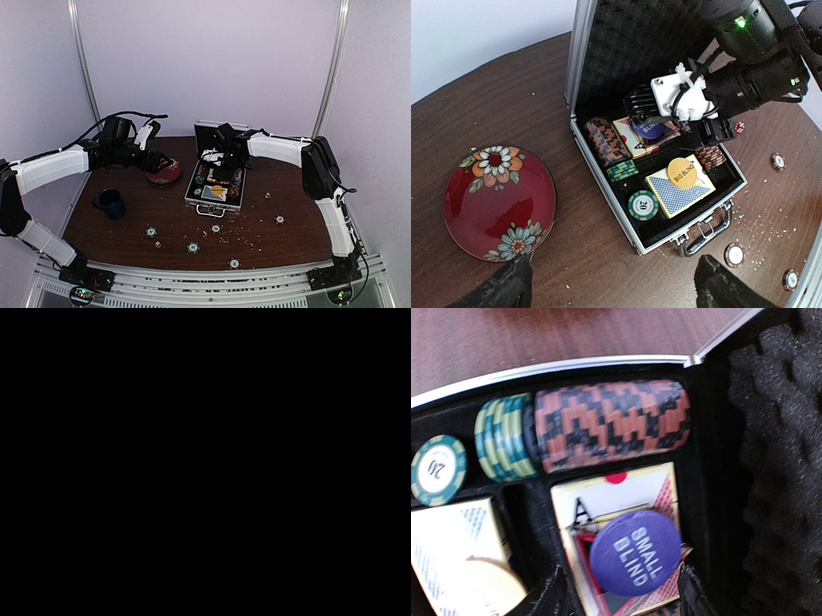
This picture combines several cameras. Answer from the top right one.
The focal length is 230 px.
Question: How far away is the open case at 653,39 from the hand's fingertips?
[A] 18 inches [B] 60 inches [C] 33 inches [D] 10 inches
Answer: [D] 10 inches

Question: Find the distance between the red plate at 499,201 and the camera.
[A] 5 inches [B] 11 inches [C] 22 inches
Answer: [B] 11 inches

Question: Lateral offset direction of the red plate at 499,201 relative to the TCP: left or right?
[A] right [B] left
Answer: [B] left

